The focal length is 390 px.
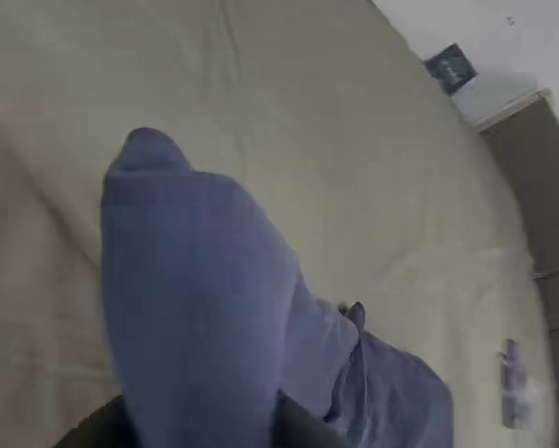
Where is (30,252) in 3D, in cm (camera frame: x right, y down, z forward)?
(-12.5, 1.6, 17.1)

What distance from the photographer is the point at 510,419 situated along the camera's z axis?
64.9 centimetres

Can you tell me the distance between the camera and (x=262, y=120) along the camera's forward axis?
348 millimetres

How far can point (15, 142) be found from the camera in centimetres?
17.8

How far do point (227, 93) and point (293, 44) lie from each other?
0.610 ft

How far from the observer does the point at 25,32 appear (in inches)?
7.75

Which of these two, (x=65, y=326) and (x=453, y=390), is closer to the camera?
(x=65, y=326)

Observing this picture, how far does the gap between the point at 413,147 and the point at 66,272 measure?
60.4 centimetres

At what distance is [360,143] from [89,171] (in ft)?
1.180

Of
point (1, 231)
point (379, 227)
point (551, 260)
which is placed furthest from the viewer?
point (551, 260)

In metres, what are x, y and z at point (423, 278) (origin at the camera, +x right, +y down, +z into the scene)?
(0.192, 0.073, 0.504)

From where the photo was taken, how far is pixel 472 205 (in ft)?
2.693

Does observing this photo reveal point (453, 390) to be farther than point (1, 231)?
Yes

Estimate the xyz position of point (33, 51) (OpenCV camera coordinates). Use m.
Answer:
(-0.153, -0.111, 0.199)

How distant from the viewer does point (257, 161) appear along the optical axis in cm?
32.2

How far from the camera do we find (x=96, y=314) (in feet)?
0.616

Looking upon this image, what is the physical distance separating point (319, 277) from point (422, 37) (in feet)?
3.751

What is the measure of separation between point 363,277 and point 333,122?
185 millimetres

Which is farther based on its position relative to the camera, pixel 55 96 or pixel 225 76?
pixel 225 76

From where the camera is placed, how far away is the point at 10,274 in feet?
0.526

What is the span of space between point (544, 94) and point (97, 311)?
5.266 feet

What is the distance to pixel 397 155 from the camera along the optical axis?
575 millimetres

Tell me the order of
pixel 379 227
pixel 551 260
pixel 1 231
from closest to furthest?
pixel 1 231, pixel 379 227, pixel 551 260
